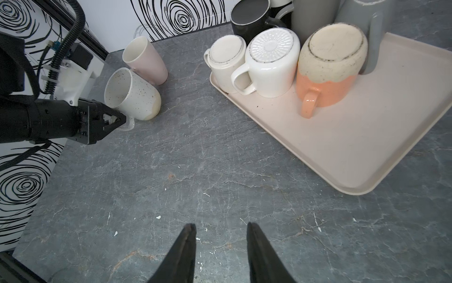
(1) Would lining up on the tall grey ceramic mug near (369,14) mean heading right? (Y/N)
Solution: Y
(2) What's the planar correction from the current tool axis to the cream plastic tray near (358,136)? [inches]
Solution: Right by 9.0 inches and down by 0.9 inches
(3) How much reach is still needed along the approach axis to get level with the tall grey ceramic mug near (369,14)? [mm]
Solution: 211 millimetres
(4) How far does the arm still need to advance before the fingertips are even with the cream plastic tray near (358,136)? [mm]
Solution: 168 millimetres
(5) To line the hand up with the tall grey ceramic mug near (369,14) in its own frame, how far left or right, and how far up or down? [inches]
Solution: Right by 8.4 inches and up by 5.4 inches
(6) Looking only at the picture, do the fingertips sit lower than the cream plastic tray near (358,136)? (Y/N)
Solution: Y
